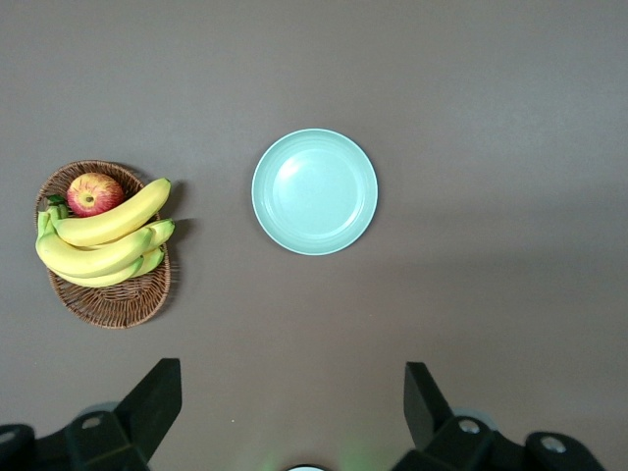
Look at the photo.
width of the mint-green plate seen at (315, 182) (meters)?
0.197
